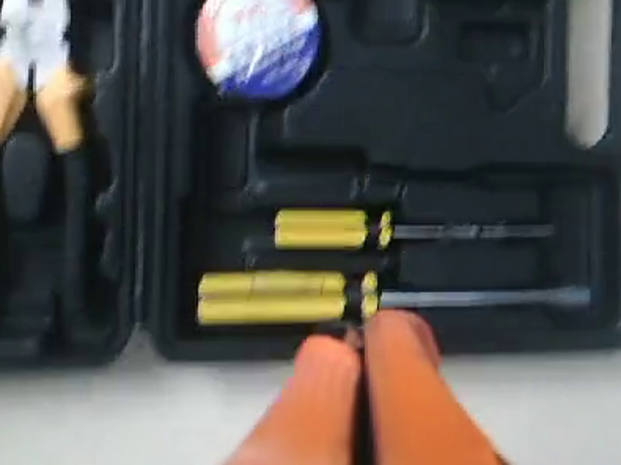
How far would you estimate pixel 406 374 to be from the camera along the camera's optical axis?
0.317 feet

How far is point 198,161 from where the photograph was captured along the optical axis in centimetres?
32.6

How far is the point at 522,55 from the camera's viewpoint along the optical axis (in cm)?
33.4

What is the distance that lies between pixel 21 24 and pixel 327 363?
10.55 inches

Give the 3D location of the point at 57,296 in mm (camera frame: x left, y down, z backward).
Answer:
(105, 26, -336)

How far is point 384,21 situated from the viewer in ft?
1.074

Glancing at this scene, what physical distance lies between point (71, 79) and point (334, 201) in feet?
0.386

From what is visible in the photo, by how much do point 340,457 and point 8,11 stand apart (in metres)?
0.291

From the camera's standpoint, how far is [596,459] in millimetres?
383

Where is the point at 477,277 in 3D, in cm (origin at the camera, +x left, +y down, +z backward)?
(-7.6, 2.1, -35.2)

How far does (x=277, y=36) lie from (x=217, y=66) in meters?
0.027

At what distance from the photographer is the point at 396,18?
0.327 metres

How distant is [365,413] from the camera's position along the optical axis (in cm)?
9.8

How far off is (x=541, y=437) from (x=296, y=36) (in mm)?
225

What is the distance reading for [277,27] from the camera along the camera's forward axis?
1.023 ft

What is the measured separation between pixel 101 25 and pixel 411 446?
280 millimetres

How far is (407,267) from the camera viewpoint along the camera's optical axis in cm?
34.5

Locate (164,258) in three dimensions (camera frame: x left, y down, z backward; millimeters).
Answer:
(60, 10, -326)
